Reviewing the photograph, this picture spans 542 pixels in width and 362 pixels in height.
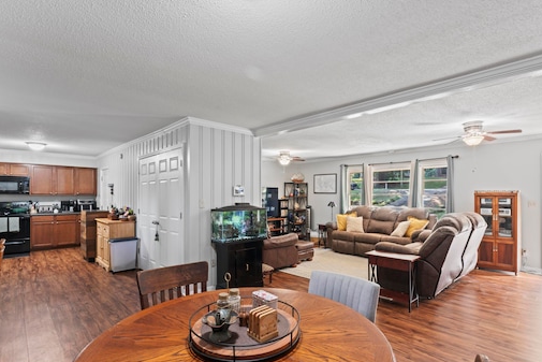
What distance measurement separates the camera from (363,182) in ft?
26.4

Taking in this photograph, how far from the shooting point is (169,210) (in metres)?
4.72

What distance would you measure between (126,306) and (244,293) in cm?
256

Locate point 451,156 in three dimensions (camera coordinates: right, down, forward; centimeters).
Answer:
(386, -52, 615)

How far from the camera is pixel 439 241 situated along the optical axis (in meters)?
3.50

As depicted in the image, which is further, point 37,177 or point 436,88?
point 37,177

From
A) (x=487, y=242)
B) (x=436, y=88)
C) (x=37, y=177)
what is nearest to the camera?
(x=436, y=88)

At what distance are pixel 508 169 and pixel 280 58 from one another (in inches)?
211

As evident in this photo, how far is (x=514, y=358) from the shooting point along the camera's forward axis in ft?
7.87

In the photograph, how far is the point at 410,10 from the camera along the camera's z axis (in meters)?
1.74

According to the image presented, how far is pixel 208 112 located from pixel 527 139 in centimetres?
558

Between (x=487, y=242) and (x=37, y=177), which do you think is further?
(x=37, y=177)

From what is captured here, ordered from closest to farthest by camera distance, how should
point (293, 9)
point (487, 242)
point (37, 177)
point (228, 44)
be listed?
1. point (293, 9)
2. point (228, 44)
3. point (487, 242)
4. point (37, 177)

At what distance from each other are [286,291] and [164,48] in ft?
6.40

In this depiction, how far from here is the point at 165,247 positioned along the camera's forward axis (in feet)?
15.7

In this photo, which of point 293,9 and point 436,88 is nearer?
point 293,9

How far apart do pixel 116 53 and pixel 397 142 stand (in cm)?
530

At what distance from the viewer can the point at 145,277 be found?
199cm

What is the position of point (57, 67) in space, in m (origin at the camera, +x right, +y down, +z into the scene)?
(-1.78, -0.95, 2.66)

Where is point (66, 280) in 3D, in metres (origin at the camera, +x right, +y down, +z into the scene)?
(-3.25, 1.60, 4.97)

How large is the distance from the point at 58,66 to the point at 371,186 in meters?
7.01

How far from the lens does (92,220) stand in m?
6.37

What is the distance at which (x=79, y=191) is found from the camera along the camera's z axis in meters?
8.22
